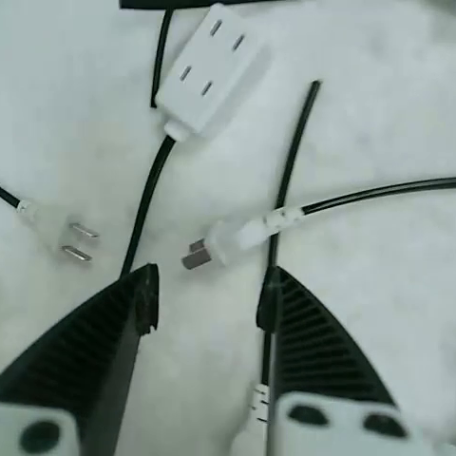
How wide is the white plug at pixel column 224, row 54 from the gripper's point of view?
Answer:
Approximately 3.3 cm
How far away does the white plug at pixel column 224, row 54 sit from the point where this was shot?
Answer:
Approximately 17.9 cm
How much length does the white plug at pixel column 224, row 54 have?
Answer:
Approximately 5.6 cm
